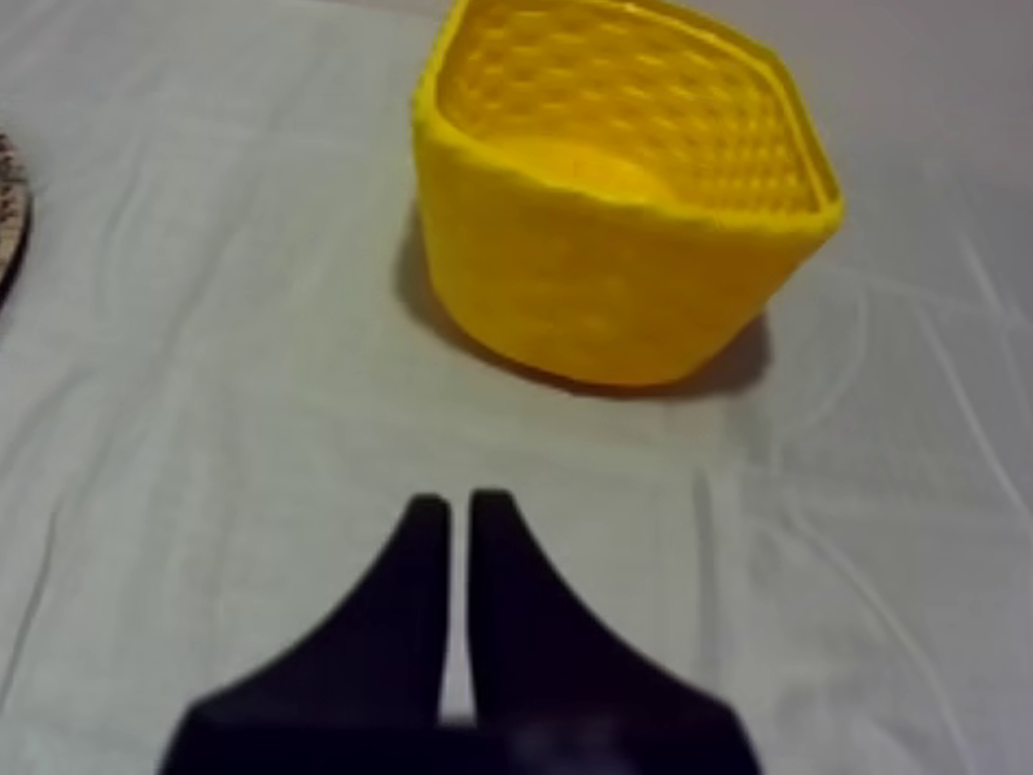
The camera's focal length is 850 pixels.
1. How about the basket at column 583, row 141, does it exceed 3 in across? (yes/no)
yes
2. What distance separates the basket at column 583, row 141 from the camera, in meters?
0.50 m
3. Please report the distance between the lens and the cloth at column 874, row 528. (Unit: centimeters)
35 cm
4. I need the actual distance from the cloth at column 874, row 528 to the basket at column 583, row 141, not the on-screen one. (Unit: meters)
0.28 m
